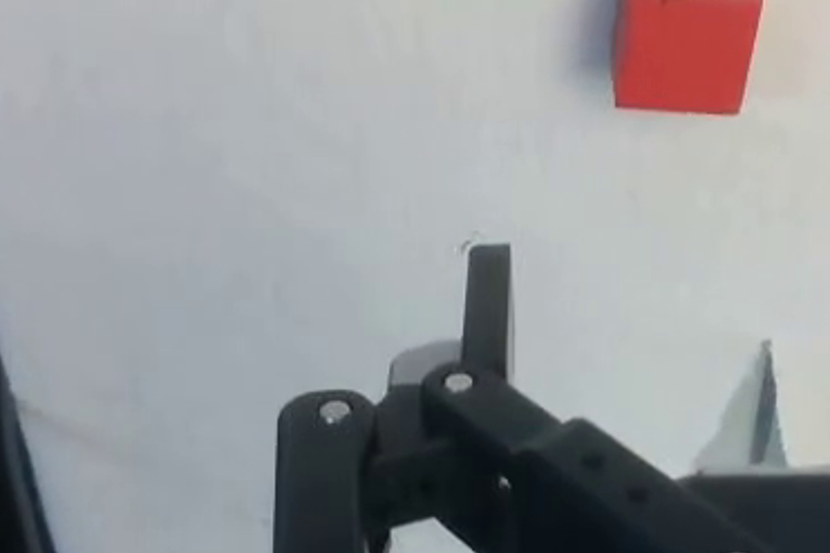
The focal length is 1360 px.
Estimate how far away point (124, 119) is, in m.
0.588
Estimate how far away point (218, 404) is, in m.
0.695
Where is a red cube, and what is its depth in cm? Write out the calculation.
Position in the image: (685, 23)
Edge pixels: (614, 21), (756, 32)
Span in the image = sqrt((756 - 614)**2 + (32 - 21)**2) = 142 px
Physical span ~ 5.6 cm
Distance = focal length * physical span / span in the image = 1360 * 5.6 / 142 = 53.6 cm
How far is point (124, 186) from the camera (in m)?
0.610
